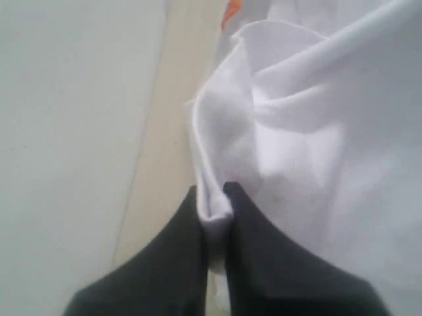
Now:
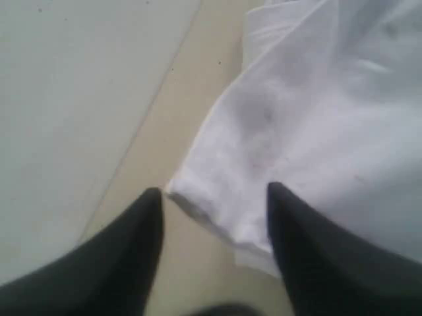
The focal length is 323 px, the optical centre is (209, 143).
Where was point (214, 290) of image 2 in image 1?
out of view
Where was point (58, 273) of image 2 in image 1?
on the gripper
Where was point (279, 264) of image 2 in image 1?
on the gripper
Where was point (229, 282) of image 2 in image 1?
out of view
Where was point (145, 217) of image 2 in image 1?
on the gripper
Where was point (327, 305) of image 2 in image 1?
on the gripper
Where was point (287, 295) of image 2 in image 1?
on the gripper
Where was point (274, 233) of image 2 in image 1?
on the gripper
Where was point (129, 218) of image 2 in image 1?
on the gripper
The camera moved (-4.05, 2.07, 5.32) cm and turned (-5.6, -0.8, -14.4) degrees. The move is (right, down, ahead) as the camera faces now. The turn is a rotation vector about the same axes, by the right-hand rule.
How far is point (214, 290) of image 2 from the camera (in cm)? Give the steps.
Match in image 1: out of view, so can't triangulate
Depth ≈ 20.1 cm
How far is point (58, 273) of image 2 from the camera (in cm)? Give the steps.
Match in image 1: it moves with the camera, so can't triangulate
Depth ≈ 6.3 cm
